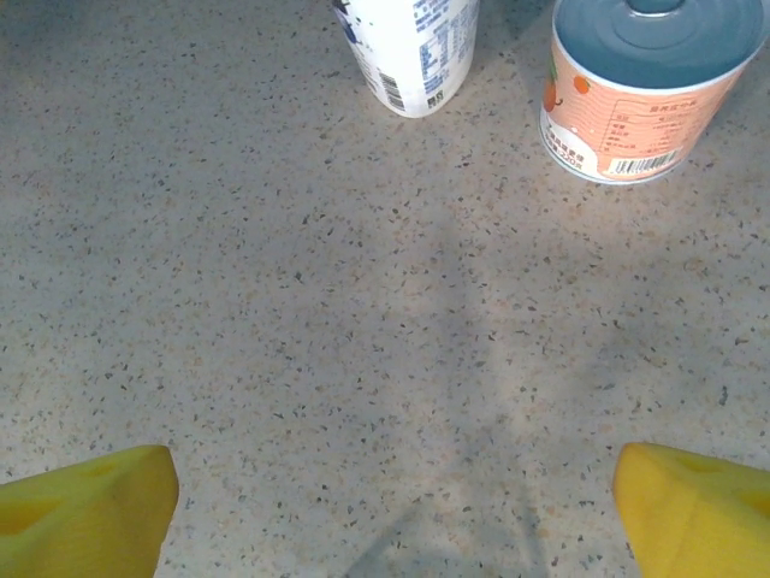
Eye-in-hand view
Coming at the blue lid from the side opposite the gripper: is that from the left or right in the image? Right
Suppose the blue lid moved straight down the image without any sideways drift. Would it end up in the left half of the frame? No
